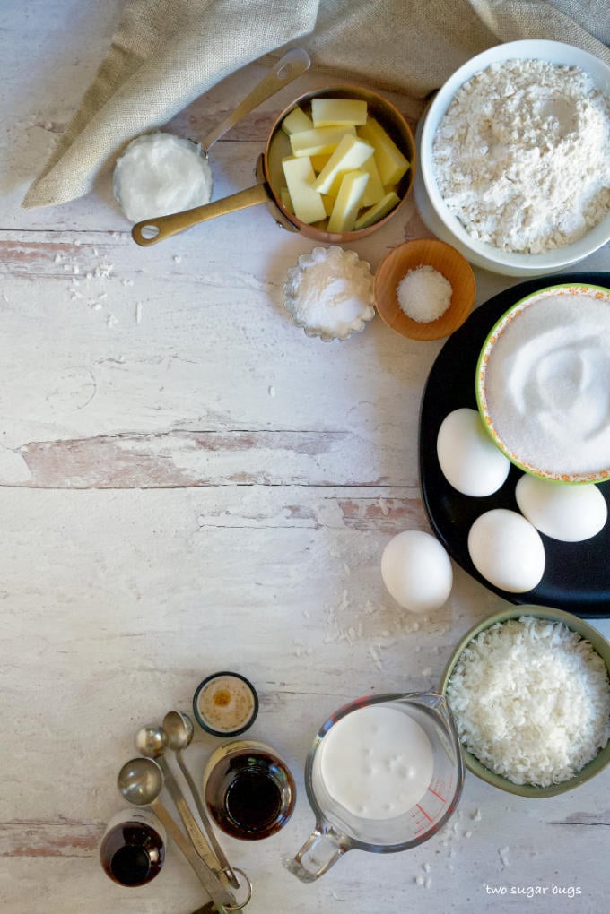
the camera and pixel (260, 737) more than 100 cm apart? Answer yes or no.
No.
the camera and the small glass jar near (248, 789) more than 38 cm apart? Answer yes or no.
Yes.
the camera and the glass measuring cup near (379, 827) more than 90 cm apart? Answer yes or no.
No.
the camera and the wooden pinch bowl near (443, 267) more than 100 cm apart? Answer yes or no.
No.
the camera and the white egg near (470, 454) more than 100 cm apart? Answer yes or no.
No.
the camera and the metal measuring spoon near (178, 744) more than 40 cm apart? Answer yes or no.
Yes.
